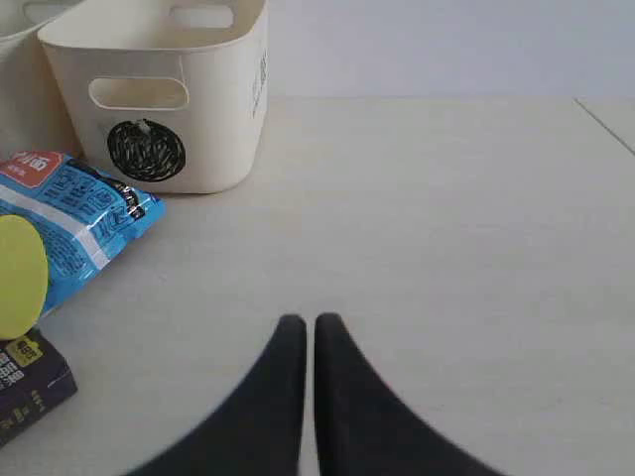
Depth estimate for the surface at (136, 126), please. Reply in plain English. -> 42.1 centimetres or so.
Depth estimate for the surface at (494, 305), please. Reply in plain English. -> 35.7 centimetres or so.
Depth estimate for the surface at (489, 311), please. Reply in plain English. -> 35.2 centimetres or so.
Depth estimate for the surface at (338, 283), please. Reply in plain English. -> 37.6 centimetres or so.
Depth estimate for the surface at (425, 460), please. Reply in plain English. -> 6.2 centimetres or so.
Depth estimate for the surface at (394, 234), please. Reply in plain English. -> 42.5 centimetres or so.
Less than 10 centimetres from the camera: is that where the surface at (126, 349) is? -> no
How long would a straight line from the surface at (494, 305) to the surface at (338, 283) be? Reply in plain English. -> About 11.4 centimetres.
